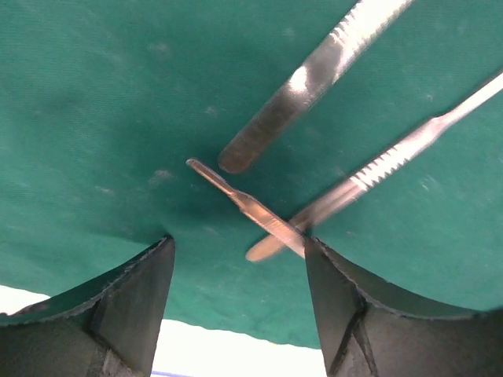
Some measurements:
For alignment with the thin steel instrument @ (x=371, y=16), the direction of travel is right.
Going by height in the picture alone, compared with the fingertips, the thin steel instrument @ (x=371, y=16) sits higher.
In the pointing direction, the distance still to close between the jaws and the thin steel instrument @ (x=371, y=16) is 1.3 cm.
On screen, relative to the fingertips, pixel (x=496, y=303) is lower.
